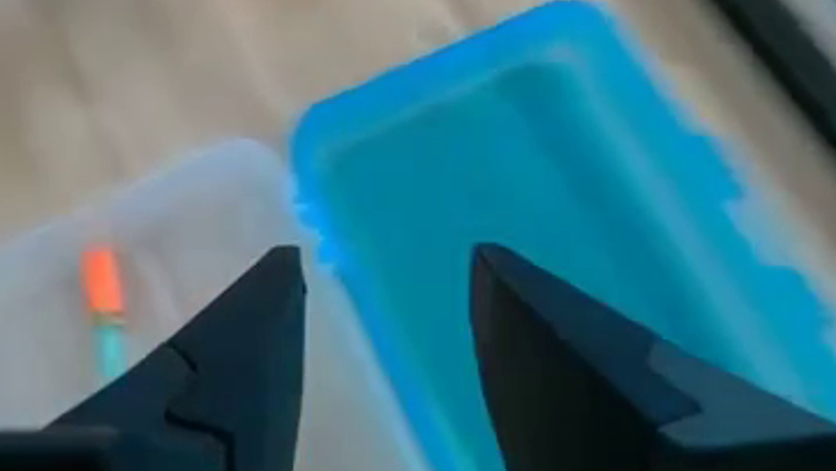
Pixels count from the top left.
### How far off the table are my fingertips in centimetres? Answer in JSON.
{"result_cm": 17.2}

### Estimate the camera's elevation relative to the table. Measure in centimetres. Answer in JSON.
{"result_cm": 28.1}

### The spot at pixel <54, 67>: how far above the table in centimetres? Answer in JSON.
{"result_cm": 0.0}

